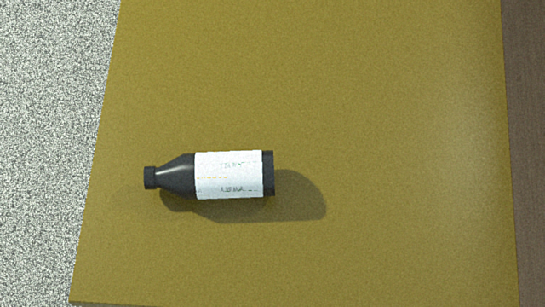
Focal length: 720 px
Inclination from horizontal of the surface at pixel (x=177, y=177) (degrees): 35 deg
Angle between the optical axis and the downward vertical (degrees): 22 deg
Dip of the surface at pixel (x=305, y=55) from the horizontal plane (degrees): 0 deg
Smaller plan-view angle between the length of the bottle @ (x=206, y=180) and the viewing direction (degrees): 88 deg
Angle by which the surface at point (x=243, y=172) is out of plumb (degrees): 73 deg
